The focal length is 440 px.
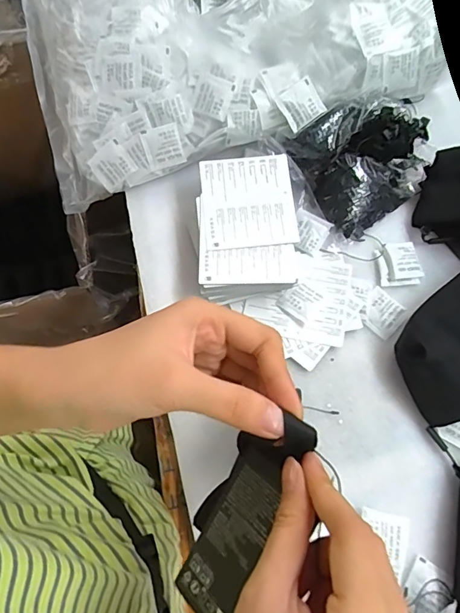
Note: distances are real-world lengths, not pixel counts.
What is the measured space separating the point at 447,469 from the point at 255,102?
1.323 feet

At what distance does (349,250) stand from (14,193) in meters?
1.033

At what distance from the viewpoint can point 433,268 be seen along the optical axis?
466 mm

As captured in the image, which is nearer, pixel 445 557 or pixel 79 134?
pixel 445 557

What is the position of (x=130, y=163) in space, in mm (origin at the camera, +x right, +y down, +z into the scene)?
(-106, -153, 476)

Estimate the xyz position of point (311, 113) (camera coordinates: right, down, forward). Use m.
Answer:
(0.087, -0.205, 0.472)

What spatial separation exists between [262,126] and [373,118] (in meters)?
0.116

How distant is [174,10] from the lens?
1.615ft

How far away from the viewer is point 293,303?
17.42 inches

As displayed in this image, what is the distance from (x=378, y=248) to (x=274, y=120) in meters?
0.176

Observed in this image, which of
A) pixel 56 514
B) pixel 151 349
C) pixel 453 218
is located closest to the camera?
pixel 151 349

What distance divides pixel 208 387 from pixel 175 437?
0.234 meters

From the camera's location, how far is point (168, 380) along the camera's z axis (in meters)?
0.199

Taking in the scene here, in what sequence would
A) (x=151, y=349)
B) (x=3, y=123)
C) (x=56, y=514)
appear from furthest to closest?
(x=3, y=123) > (x=56, y=514) > (x=151, y=349)

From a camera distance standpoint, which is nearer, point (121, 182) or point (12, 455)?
point (12, 455)

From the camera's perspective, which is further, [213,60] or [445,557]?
[213,60]

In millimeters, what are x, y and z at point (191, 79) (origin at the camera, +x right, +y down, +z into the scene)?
(-40, -240, 469)

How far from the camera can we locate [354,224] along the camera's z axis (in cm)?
46.7

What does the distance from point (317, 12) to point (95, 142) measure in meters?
0.283

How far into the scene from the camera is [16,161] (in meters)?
1.077

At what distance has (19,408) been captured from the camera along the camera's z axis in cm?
22.5

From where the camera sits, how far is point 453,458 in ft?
1.311

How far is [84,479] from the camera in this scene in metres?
0.330
